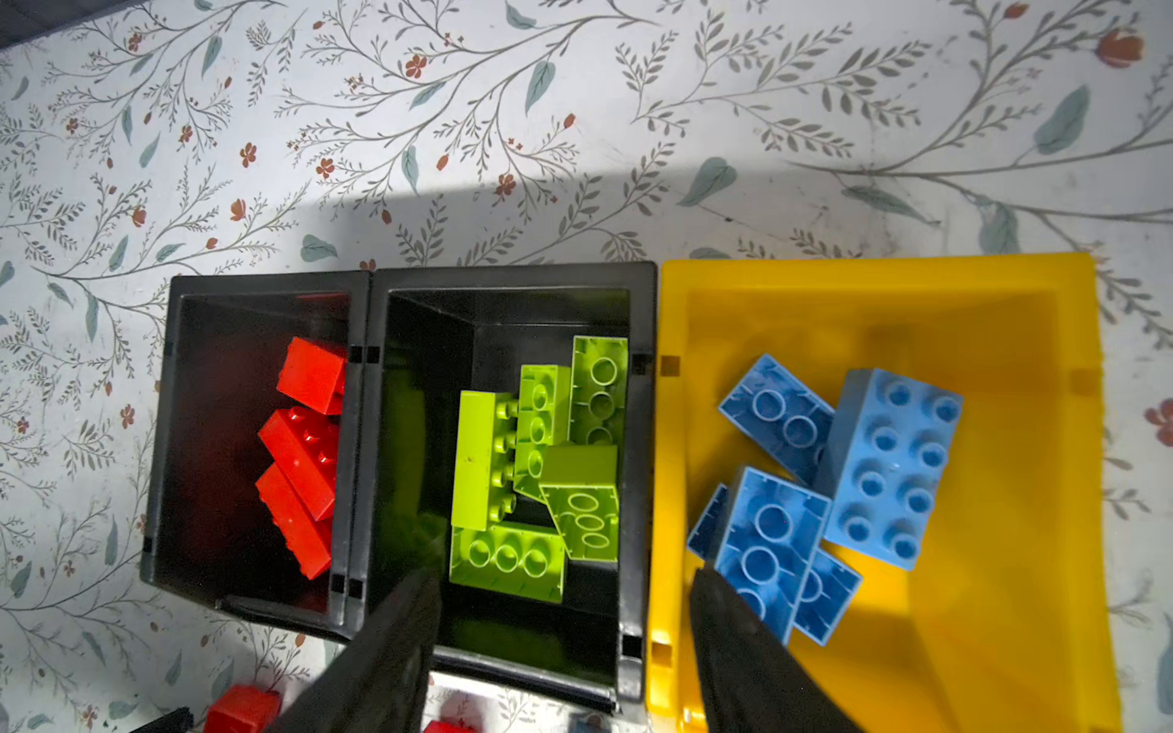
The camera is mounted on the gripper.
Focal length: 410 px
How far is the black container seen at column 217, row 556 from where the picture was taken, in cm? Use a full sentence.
Measured from the camera, the black container seen at column 217, row 556 is 21.8 cm away.

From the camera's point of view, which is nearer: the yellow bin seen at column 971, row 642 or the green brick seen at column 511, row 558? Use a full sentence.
Between the green brick seen at column 511, row 558 and the yellow bin seen at column 971, row 642, the nearer to the camera turns out to be the yellow bin.

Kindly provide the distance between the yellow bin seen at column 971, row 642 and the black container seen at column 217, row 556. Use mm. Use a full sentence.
From the yellow bin seen at column 971, row 642 to the black container seen at column 217, row 556 it is 338 mm.

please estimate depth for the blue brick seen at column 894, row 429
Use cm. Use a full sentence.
The camera is separated from the blue brick seen at column 894, row 429 by 14.9 cm.

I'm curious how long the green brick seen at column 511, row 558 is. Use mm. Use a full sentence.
The estimate for the length of the green brick seen at column 511, row 558 is 65 mm.

